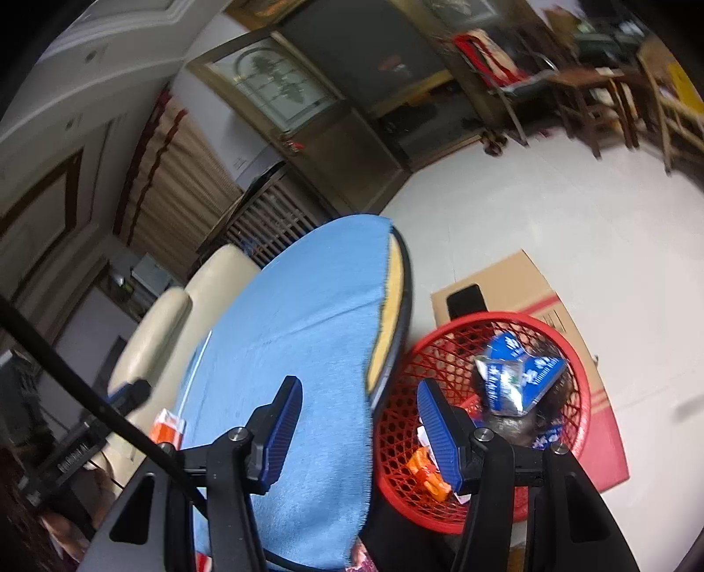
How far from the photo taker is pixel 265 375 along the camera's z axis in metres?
0.479

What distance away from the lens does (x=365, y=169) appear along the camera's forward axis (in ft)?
6.902

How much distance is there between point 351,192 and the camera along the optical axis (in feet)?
6.780

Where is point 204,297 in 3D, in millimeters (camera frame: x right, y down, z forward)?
(-625, -52, 1000)

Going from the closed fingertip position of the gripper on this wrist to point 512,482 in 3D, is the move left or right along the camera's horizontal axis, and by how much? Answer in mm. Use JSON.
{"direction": "right", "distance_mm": 41}

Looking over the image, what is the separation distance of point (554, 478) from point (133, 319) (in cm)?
508.8

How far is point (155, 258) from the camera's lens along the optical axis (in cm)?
369.3

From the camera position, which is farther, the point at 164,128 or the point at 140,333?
the point at 164,128

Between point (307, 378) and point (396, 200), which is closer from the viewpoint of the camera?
point (307, 378)

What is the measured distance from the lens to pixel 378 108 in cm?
205.5

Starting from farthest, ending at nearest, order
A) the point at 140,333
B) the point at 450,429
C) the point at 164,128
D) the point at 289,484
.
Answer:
the point at 164,128, the point at 140,333, the point at 289,484, the point at 450,429

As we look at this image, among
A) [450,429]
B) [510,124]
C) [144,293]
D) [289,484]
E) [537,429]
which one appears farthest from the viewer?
[144,293]

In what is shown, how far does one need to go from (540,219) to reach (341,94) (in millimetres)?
1915

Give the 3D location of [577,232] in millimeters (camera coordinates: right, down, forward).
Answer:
(955, -335, 847)

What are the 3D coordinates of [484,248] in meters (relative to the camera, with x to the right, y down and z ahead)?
(0.621, -0.295, 1.183)

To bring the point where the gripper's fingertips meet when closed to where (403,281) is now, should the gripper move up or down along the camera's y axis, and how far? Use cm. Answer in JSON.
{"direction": "up", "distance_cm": 7.7}

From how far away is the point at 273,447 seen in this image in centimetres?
7.5

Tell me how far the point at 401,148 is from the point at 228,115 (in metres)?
1.883

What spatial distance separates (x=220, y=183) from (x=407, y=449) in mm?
3366

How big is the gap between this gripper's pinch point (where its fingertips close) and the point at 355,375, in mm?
201

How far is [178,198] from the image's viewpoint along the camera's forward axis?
2.833m

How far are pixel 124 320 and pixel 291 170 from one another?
378.5cm

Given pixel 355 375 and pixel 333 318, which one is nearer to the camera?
pixel 355 375

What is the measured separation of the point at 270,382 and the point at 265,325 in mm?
204

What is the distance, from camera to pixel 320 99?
1.747 meters

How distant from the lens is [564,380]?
0.199m

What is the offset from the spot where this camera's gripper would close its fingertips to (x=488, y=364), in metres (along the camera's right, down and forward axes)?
(0.131, 0.018, 0.116)
